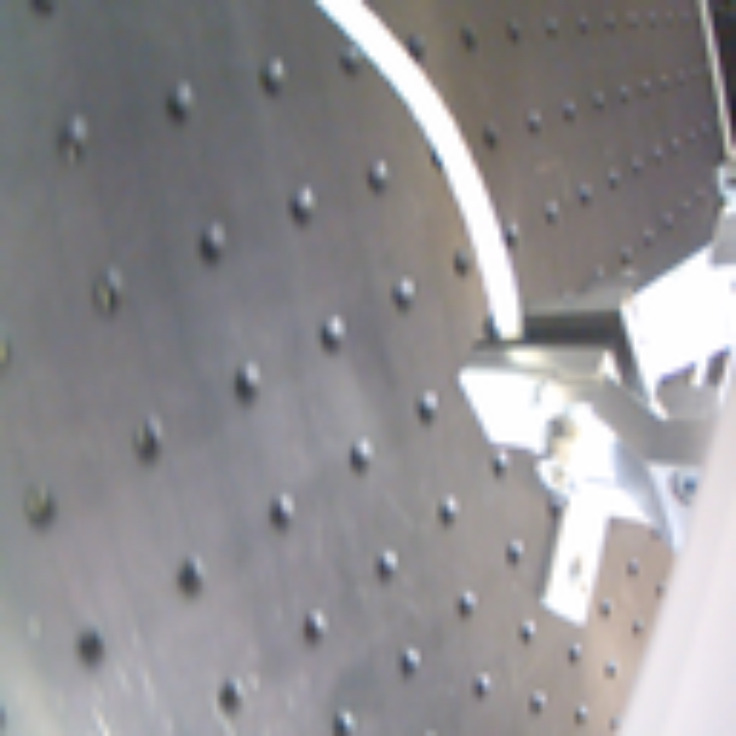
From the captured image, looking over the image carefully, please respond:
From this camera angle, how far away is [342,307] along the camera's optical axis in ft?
0.498

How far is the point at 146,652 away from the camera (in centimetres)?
12.1

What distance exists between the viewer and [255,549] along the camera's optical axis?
137 millimetres

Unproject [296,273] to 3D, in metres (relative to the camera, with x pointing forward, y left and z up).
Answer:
(0.143, 0.016, 0.018)

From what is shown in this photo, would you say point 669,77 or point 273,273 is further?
point 669,77

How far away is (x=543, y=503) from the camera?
8.02 inches

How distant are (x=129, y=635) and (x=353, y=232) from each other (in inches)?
3.54

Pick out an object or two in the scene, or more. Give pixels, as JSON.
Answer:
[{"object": "cable", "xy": [445, 140]}]

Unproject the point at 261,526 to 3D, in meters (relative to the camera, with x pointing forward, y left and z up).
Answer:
(0.138, 0.024, -0.027)

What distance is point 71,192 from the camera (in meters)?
0.111

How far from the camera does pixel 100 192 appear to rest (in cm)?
11.5

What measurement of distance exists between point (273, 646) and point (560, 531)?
0.113 meters

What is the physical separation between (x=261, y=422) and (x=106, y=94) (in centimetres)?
6.4

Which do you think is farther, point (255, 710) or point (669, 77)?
point (669, 77)

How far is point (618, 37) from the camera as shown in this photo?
24.2cm

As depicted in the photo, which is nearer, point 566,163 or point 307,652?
point 307,652

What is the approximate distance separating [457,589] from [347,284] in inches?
3.03

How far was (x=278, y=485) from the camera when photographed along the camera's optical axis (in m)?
0.141
